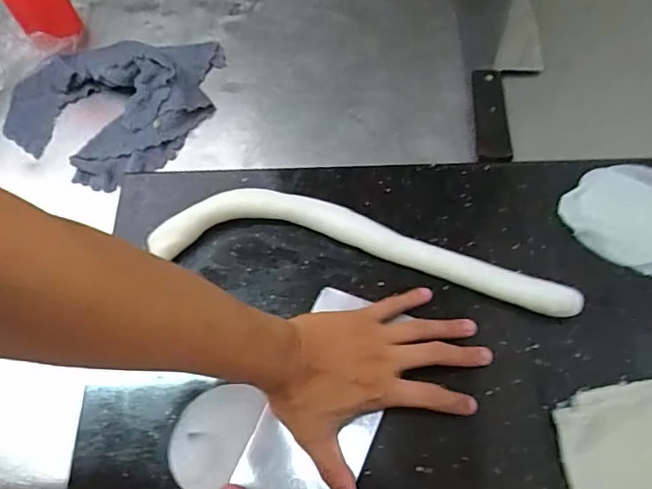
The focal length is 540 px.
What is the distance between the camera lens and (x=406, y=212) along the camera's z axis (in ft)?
1.690

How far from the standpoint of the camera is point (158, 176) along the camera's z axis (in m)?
0.542

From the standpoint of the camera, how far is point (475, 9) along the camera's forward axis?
2.121ft

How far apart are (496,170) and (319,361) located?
0.265 metres

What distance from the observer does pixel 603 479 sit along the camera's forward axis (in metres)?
0.414

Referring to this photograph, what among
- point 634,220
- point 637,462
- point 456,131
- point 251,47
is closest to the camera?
point 637,462

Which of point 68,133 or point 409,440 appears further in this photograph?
point 68,133

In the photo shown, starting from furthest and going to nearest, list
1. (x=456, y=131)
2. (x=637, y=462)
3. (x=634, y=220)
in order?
1. (x=456, y=131)
2. (x=634, y=220)
3. (x=637, y=462)

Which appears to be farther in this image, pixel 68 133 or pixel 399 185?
pixel 68 133

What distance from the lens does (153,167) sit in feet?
1.844

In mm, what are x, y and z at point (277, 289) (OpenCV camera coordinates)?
(-44, 41, 493)

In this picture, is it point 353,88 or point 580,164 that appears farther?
point 353,88

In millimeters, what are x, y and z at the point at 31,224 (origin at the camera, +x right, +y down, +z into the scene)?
(-117, -8, 214)

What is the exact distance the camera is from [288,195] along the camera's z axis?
19.83 inches

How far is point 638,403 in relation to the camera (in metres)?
0.427

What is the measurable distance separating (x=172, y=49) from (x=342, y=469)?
49.4 cm

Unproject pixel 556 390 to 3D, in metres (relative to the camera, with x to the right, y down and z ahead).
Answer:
(0.191, 0.121, 0.445)

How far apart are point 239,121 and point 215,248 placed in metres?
0.164

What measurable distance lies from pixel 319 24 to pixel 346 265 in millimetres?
328

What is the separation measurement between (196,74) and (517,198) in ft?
1.234

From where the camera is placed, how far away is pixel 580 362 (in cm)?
45.5

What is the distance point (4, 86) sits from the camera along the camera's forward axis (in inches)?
23.40

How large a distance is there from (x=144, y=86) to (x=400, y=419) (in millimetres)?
429
